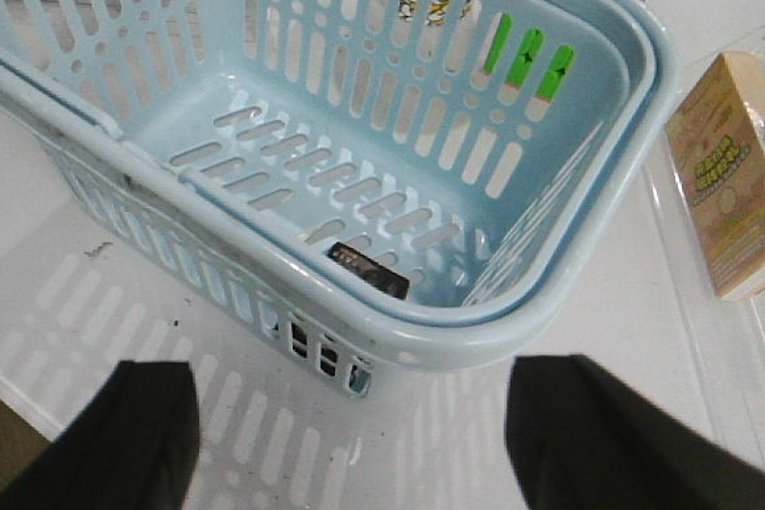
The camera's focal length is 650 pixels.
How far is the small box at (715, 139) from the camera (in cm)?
45.9
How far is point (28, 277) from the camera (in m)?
0.414
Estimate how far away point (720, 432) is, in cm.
40.3
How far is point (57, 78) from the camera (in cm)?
37.6
